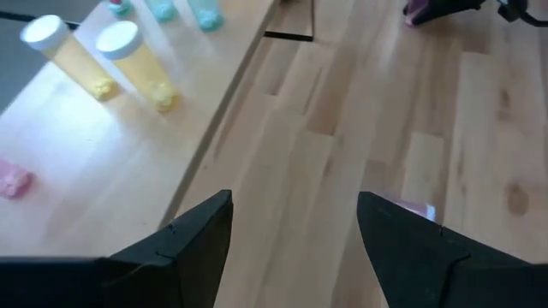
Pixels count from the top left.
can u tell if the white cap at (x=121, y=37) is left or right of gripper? That's left.
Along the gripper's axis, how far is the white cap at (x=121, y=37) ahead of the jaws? 8.1 cm forward.
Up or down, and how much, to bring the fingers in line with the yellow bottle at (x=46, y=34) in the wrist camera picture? Should be 6.9 cm up.
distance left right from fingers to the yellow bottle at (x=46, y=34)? About 16.0 cm to the left.
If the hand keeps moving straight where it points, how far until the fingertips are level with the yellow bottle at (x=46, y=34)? Around 9.9 cm forward.
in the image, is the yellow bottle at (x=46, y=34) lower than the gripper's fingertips No.
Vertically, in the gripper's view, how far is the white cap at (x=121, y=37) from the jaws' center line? 6.6 cm up.
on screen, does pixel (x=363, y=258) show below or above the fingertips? In the shot, pixel (x=363, y=258) is below the fingertips.
